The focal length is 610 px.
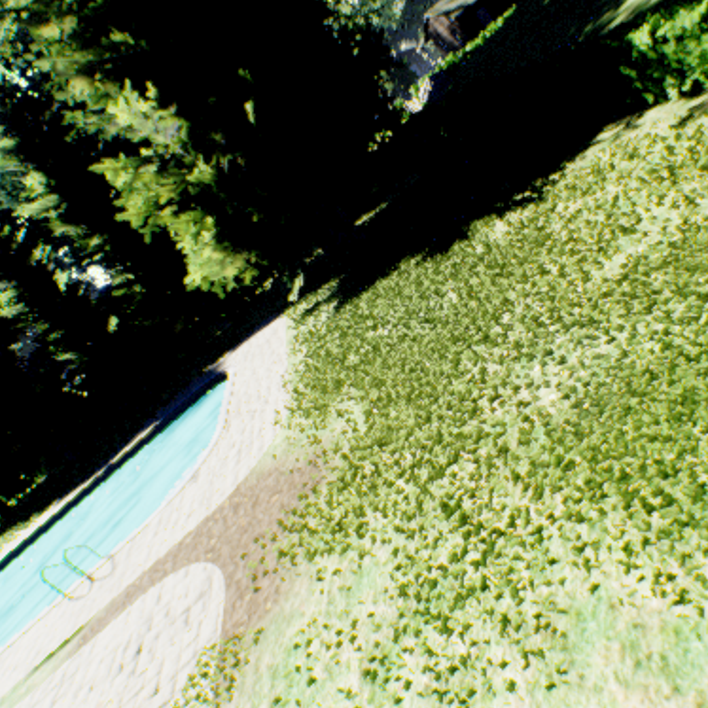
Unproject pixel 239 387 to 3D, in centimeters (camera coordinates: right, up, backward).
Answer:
(-360, -103, -2055)

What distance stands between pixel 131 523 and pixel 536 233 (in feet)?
70.7

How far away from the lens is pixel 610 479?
228 inches

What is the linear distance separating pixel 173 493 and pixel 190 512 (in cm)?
272

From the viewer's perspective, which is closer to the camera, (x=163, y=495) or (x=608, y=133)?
(x=608, y=133)

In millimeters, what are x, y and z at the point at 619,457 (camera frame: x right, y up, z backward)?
(2716, -1041, -5910)

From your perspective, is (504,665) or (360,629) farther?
(360,629)

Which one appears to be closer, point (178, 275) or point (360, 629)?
point (360, 629)

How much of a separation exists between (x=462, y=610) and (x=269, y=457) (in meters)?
7.99

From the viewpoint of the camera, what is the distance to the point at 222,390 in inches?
995

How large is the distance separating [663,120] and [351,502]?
998 cm

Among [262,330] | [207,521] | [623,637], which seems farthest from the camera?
[262,330]

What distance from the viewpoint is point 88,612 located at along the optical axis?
46.3 ft

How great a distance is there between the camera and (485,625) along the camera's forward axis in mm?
5708

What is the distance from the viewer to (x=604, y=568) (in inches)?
203

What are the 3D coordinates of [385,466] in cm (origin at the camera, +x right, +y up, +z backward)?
(53, -168, -925)

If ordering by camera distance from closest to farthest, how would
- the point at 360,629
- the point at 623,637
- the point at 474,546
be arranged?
the point at 623,637, the point at 474,546, the point at 360,629

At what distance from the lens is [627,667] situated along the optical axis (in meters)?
4.41

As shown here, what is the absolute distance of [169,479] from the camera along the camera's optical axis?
86.6ft

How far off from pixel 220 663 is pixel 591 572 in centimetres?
558

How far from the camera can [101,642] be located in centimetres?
1226

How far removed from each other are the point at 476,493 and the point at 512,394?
1681 mm

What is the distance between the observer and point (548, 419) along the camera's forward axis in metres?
7.18
